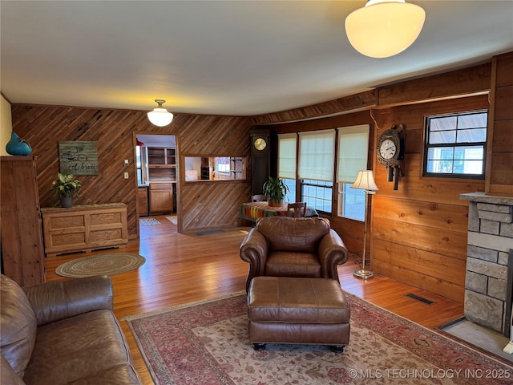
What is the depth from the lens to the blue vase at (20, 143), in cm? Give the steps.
Edges: (5, 148), (32, 149)
True size across the view ≈ 29.0 cm
Size in pixels = √((32 - 5)² + (149 - 148)²) = 27 px
Focal length ≈ 330 px
Distance = focal length × true size / size in pixels = 330 × 29.0 / 27 = 354.4 cm
